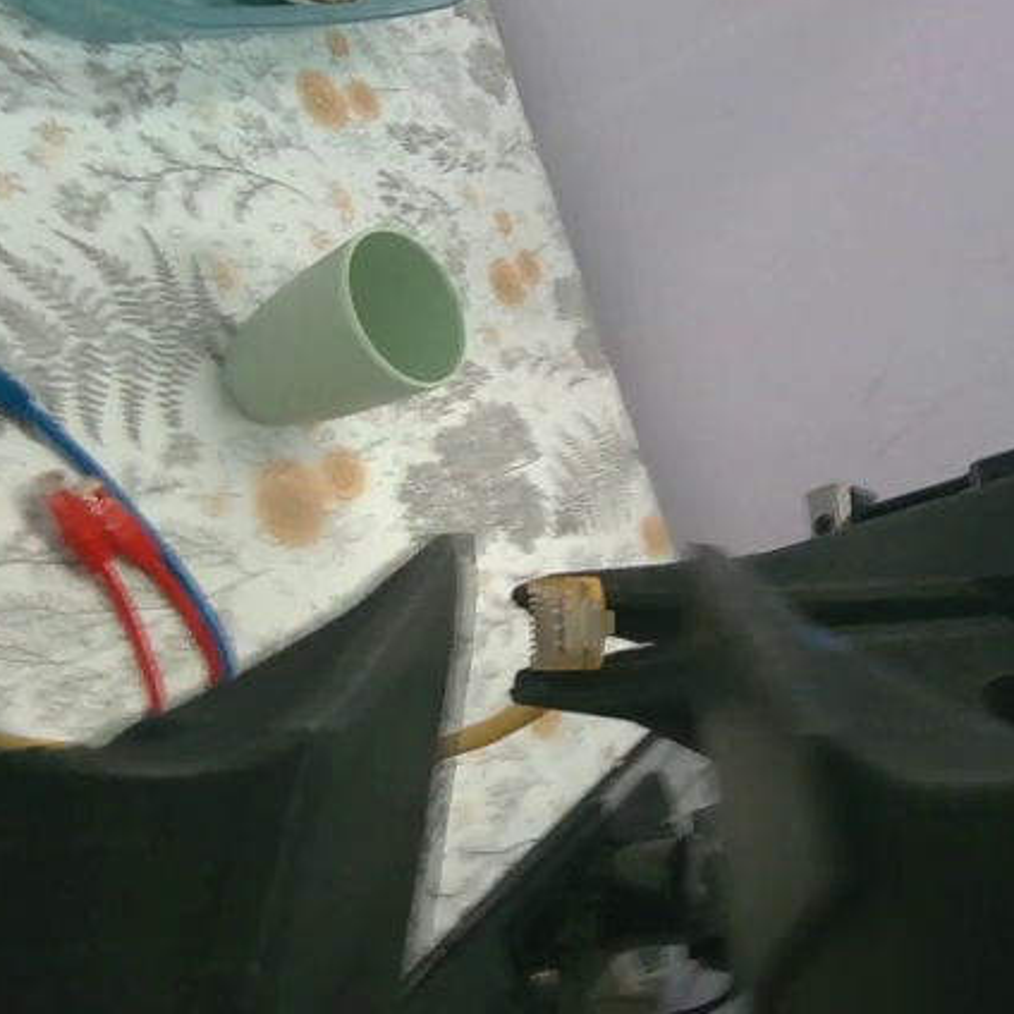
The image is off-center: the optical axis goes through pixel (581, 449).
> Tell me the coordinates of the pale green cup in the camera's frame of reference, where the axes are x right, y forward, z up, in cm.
(-10.2, 39.7, 5.1)
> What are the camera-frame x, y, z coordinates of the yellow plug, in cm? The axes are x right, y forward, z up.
(-0.2, 15.5, -2.8)
